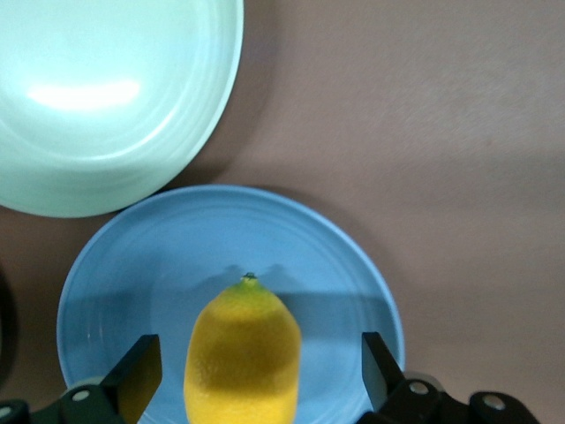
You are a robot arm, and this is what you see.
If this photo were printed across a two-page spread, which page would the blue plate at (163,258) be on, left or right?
left
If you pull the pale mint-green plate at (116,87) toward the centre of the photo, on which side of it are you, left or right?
right
